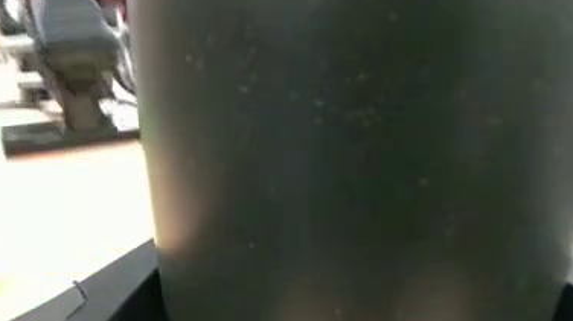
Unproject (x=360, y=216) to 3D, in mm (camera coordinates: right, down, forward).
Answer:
(8, 6, 54)

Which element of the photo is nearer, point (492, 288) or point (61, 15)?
point (492, 288)

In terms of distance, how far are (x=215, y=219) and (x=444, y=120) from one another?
2.9 centimetres

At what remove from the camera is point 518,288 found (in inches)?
2.47

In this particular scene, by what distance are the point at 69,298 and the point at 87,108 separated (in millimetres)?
567

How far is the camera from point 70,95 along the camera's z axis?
0.581m

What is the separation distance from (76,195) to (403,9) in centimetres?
50.6

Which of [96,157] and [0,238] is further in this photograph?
[96,157]

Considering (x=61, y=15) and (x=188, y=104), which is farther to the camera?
(x=61, y=15)

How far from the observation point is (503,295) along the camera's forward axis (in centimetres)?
6.2

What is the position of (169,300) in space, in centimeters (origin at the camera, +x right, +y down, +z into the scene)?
(-1.8, 2.2, 7.7)

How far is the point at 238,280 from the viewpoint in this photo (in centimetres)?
6.2

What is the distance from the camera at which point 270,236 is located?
5.8 cm

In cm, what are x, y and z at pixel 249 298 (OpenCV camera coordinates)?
(-0.5, 1.8, 6.3)

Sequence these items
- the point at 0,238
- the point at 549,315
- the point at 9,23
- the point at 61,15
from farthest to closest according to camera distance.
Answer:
the point at 9,23 → the point at 61,15 → the point at 0,238 → the point at 549,315

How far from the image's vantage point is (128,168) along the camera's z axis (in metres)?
0.547

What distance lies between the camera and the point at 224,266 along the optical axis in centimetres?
6.3

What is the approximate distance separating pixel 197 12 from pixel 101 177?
514 mm

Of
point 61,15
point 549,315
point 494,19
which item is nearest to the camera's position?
point 494,19

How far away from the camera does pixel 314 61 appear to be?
0.158 ft

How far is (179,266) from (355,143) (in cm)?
3.4

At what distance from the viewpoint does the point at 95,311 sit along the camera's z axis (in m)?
0.066
